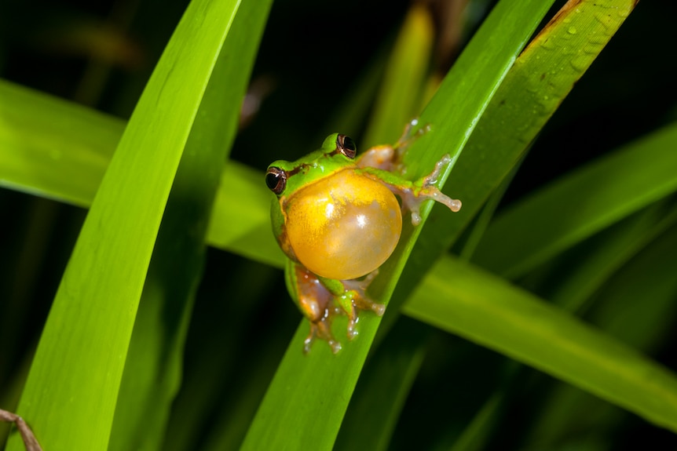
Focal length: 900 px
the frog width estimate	22 mm.
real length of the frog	39 mm.
